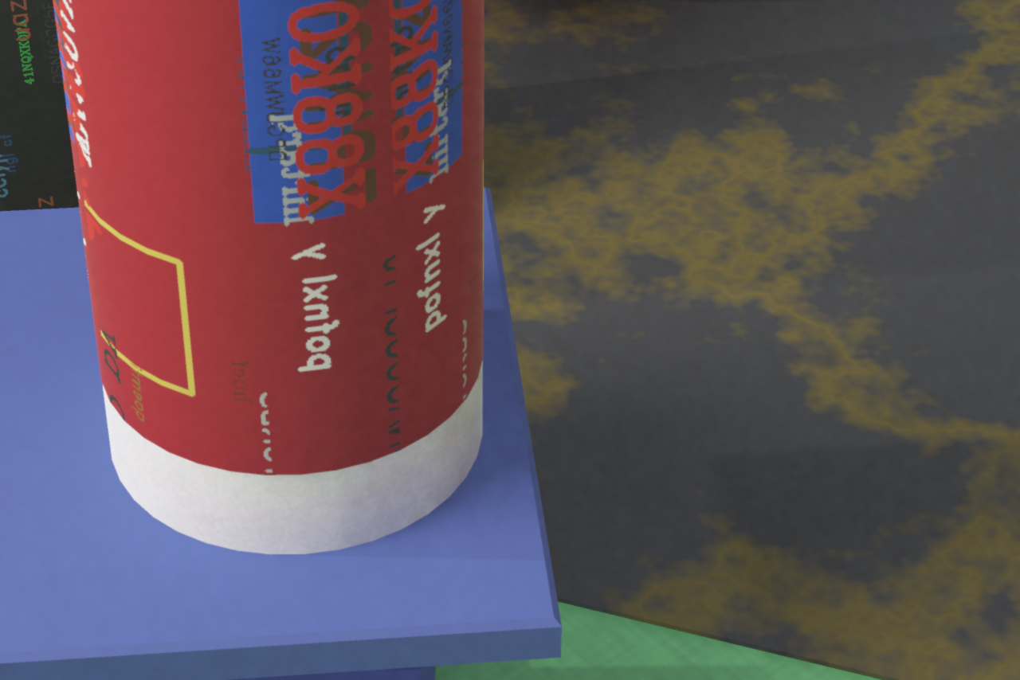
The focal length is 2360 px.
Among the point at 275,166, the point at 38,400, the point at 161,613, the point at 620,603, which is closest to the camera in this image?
the point at 275,166

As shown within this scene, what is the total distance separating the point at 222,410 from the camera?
0.317m

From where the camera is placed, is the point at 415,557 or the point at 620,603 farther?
the point at 620,603

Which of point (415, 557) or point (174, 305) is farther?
point (415, 557)

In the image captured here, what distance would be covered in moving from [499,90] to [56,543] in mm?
237

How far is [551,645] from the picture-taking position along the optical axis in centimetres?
32.5

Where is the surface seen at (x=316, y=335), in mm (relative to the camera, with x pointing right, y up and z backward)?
(-25, 1, -309)

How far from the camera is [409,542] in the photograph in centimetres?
33.5

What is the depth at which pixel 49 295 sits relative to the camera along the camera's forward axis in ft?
1.245

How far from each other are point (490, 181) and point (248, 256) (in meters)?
0.220

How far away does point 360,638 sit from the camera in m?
0.321

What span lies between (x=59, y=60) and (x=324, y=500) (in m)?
0.156

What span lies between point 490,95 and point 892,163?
9.3 centimetres

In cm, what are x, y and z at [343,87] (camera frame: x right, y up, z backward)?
(-2.0, 3.1, -28.7)

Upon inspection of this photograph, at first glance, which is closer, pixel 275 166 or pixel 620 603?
pixel 275 166

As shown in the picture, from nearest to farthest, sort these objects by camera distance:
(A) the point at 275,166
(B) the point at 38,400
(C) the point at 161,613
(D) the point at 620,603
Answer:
(A) the point at 275,166 < (C) the point at 161,613 < (B) the point at 38,400 < (D) the point at 620,603

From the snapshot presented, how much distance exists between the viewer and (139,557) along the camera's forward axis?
1.089 ft

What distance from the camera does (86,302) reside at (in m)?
0.378

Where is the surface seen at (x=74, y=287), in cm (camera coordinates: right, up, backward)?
(-7.0, 0.9, -38.1)

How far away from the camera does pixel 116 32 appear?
286 millimetres

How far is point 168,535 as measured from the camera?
1.101ft

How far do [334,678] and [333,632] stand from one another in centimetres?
7.2

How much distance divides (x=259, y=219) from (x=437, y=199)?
0.98 inches
